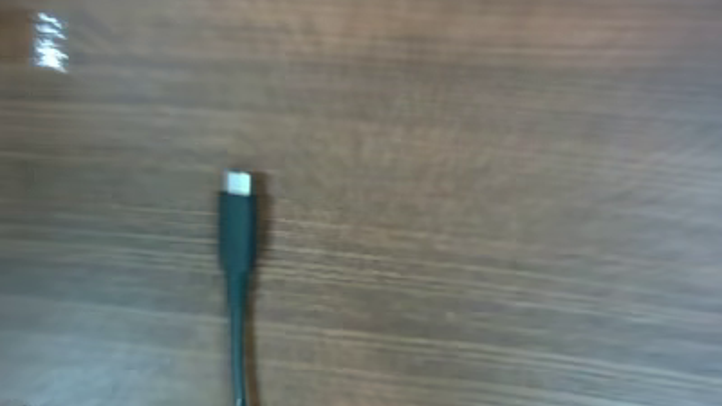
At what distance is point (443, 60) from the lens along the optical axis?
0.553 feet

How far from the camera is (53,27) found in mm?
164

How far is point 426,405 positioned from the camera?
7.43 inches

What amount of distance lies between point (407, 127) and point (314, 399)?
91mm

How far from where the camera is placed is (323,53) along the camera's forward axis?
0.549 ft

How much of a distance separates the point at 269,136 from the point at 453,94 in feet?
0.175

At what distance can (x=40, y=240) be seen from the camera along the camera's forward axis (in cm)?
17.6

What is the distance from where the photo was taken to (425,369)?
186 millimetres

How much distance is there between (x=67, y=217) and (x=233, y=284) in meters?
0.057

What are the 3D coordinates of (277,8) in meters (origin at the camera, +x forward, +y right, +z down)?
(0.165, -0.024, -0.054)

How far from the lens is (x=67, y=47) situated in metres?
0.165

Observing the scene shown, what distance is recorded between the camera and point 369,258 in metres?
0.179

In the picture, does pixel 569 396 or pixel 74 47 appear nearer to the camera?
pixel 74 47

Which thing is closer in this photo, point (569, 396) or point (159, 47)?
point (159, 47)

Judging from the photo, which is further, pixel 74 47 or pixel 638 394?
pixel 638 394

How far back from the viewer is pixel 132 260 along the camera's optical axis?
0.583ft

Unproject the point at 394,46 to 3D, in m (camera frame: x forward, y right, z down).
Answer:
(0.167, 0.009, -0.043)

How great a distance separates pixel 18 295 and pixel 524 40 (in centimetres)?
17.3

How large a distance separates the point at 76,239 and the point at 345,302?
0.088 metres

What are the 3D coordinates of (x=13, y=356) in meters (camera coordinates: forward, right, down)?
(0.183, -0.119, 0.052)

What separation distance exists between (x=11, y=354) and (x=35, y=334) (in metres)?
0.012
